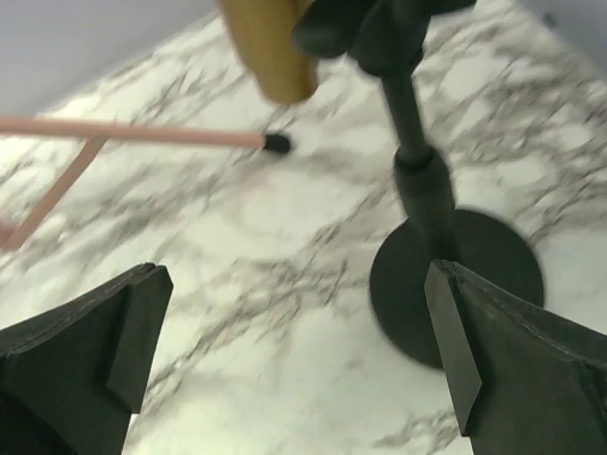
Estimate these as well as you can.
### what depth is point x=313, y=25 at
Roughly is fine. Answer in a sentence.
The range from the camera to point x=313, y=25 is 4 inches.

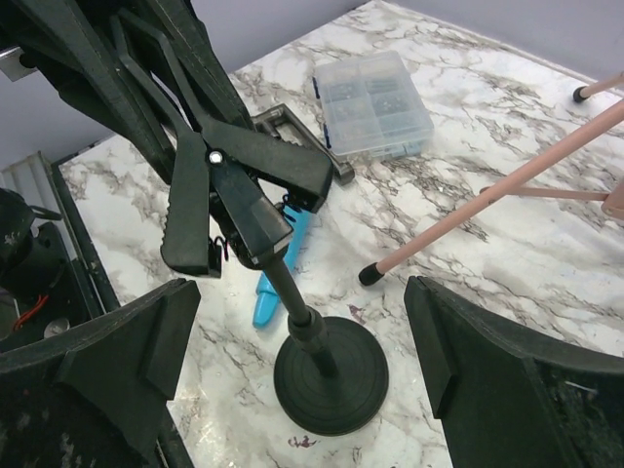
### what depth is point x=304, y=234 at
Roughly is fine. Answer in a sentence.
The range from the camera to point x=304, y=234 is 18 inches.

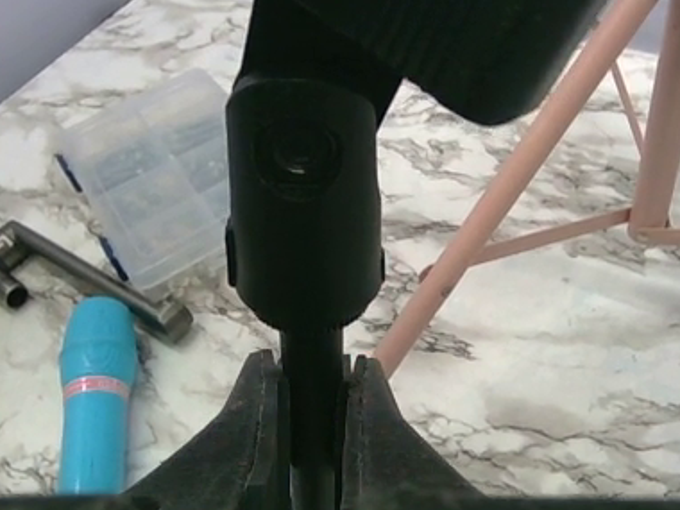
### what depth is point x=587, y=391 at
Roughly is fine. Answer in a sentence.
The range from the camera to point x=587, y=391 is 15 inches.

